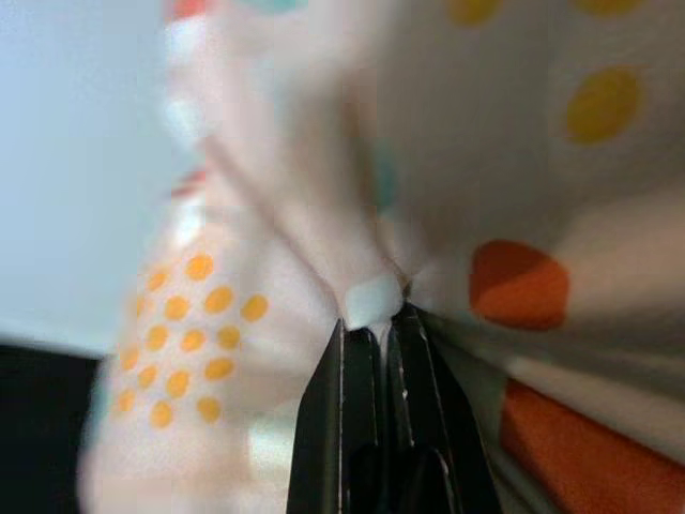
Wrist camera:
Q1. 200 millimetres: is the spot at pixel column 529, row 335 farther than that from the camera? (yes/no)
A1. no

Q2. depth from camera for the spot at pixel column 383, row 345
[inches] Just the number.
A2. 3.4

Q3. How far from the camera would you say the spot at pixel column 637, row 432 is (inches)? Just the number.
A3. 2.8

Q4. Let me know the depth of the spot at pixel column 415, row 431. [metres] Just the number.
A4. 0.069

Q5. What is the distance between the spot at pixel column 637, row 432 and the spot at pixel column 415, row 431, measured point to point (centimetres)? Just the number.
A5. 3.6

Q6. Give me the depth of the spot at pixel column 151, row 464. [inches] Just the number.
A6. 4.6

